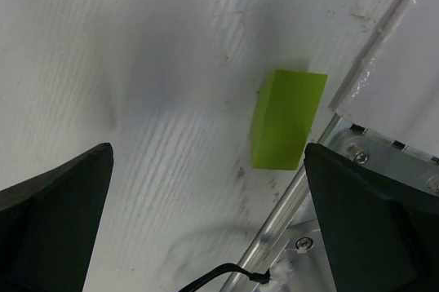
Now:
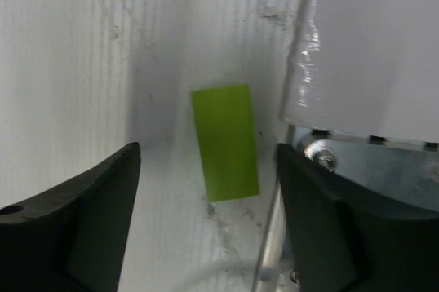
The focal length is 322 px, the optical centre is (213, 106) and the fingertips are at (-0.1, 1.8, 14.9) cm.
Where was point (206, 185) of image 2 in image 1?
[252, 152]
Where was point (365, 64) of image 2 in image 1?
[418, 81]
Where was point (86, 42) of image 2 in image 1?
out of view
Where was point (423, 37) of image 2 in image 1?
out of view
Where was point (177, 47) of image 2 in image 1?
[266, 19]
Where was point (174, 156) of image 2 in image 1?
[226, 117]
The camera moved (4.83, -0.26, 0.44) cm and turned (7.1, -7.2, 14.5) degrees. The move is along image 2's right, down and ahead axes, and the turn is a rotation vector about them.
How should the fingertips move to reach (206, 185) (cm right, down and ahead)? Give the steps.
Same point in image 1: (252, 152)
Lens distortion: small
With the camera's turn undone = (252, 152) rotated by (-7.1, 7.2, -14.5) degrees = (311, 178)
Disparity in x = 311 - 206 = 105 px
Pixels from centre = 311 - 213 = 98 px
Depth = (focal length × move right - pixels from centre × move ahead) / disparity = (322 × 4.83 - 98 × 0.44) / 105 = (1555.26 - 43.12) / 105 = 1512.14 / 105 = 14.4 cm
Right of the camera = (x - centre x) × depth / focal length = (206 - 213) × 14.4 / 322 = -0.3 cm
Down from the camera = (y - centre y) × depth / focal length = (185 - 106) × 14.4 / 322 = 3.5 cm
Offset = (right, down, depth) - fingertips = (-0.3, 3.5, 14.4) - (-0.1, 1.8, 14.9) = (-0.2, 1.7, -0.5) cm
If I closed now, would that point be between the fingertips? yes
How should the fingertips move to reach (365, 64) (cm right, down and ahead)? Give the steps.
Same point in image 1: (418, 81)
Lens distortion: small
With the camera's turn undone = (418, 81) rotated by (-7.1, 7.2, -14.5) degrees = (467, 60)
Disparity in x = 467 - 365 = 102 px
Pixels from centre = 467 - 213 = 254 px
Depth = (focal length × move right - pixels from centre × move ahead) / disparity = (322 × 4.83 - 254 × 0.44) / 102 = (1555.26 - 111.76) / 102 = 1443.5 / 102 = 14.2 cm
Right of the camera = (x - centre x) × depth / focal length = (365 - 213) × 14.2 / 322 = 6.7 cm
Down from the camera = (y - centre y) × depth / focal length = (64 - 106) × 14.2 / 322 = -1.9 cm
Offset = (right, down, depth) - fingertips = (6.7, -1.9, 14.2) - (-0.1, 1.8, 14.9) = (6.8, -3.7, -0.7) cm
If I closed now, would that point be between the fingertips? no
